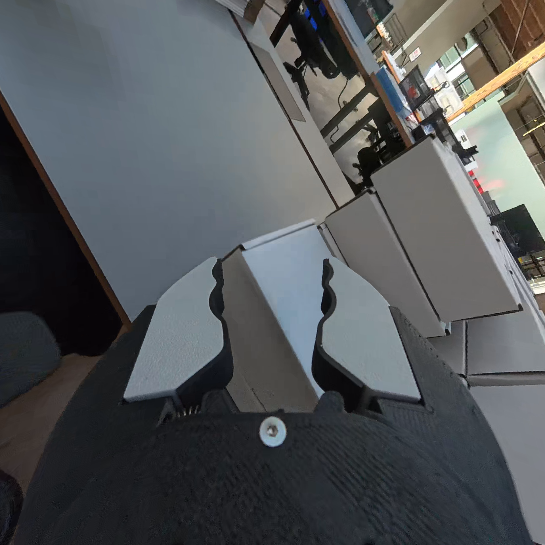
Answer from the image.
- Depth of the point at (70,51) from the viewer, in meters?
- 0.304 m
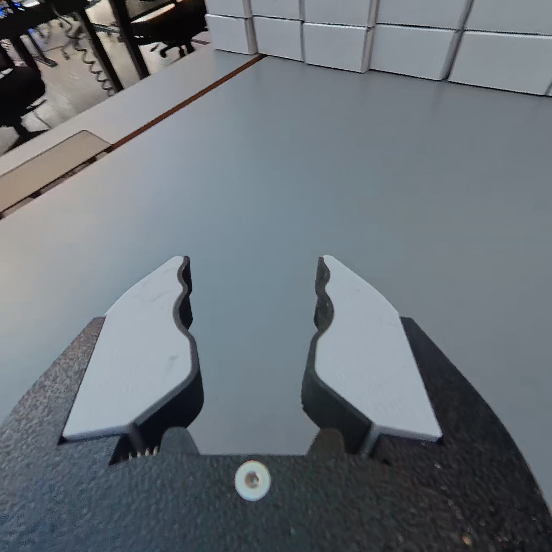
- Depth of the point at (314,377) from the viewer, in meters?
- 0.072 m
